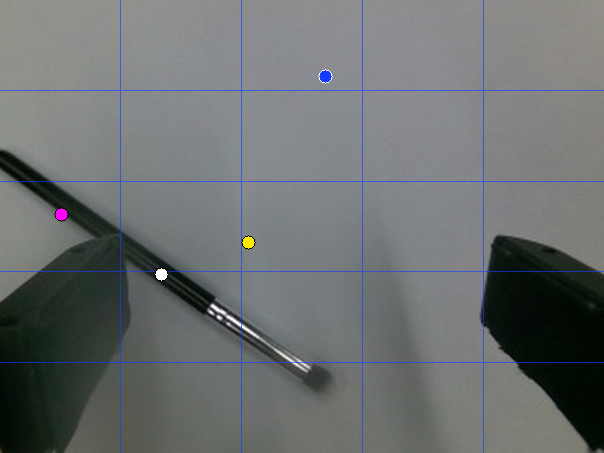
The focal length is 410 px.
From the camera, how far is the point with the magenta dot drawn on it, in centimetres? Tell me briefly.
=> Looks like 14.8 cm.
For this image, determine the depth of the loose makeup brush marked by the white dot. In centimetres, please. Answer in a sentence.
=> It's about 14.4 cm away.
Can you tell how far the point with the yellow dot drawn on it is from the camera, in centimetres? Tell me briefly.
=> Estimated at 15.1 cm.
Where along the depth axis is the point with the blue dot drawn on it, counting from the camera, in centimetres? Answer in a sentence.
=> Its depth is about 15.8 cm.
